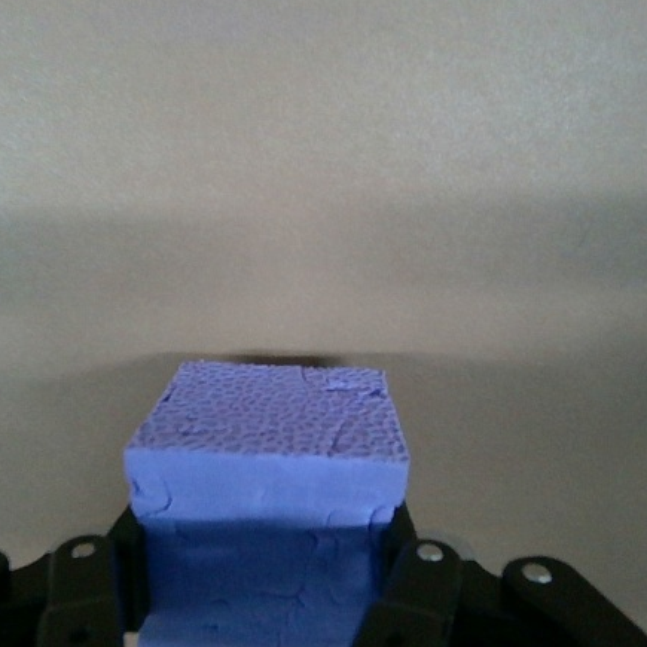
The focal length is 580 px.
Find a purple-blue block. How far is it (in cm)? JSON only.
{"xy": [266, 470], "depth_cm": 12.4}
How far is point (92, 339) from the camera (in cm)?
19.4
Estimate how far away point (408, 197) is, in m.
0.19
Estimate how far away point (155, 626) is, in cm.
13.1
